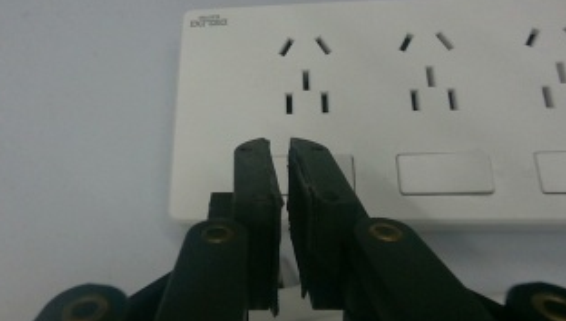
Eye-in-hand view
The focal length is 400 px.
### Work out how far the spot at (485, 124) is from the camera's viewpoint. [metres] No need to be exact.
around 0.14 metres

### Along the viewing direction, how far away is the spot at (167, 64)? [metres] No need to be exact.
around 0.18 metres

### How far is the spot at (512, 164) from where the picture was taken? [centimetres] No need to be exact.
around 14 centimetres

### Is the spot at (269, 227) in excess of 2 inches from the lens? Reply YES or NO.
YES

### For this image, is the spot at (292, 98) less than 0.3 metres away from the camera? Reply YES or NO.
YES

